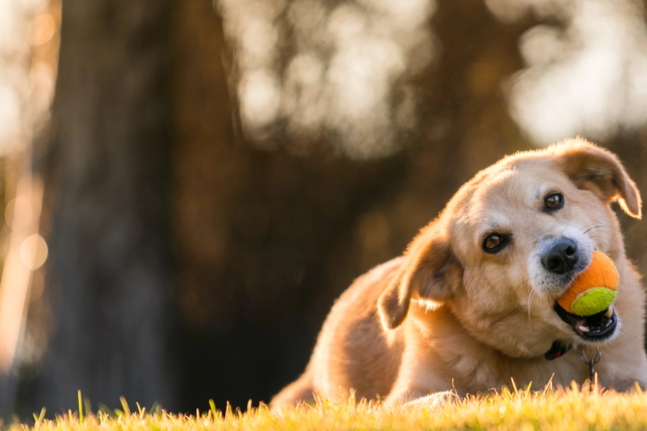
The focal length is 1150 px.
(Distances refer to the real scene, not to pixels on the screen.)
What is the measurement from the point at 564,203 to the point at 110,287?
25.3 ft

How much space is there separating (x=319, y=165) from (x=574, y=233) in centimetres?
610

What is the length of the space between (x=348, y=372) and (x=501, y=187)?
74.3 inches

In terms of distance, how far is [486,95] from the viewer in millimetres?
11534

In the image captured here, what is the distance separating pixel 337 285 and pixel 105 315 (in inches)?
112

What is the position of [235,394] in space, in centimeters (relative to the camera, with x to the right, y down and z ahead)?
(-101, 205, 1311)

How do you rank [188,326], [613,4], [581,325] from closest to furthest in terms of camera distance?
1. [581,325]
2. [613,4]
3. [188,326]

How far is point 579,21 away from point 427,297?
5.39 m

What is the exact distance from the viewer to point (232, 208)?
41.7 ft

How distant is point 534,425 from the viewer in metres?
4.77

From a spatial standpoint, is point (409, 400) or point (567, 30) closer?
point (409, 400)

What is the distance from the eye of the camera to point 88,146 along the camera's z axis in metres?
13.3

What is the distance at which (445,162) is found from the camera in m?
11.5

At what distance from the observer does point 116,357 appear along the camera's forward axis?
13150 mm

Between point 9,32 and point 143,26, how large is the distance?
2135 millimetres

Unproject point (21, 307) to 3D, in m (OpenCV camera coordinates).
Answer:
(-3.46, 1.06, 13.23)

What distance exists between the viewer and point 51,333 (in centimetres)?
1313

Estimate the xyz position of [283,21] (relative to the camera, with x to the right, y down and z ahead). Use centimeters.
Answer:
(-42, -203, 1208)

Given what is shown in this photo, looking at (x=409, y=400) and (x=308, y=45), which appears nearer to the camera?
(x=409, y=400)

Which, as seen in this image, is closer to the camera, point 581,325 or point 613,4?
point 581,325

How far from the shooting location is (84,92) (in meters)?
13.3

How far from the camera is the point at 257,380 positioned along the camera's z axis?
1297 cm

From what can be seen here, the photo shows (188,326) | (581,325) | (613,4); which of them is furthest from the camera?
(188,326)
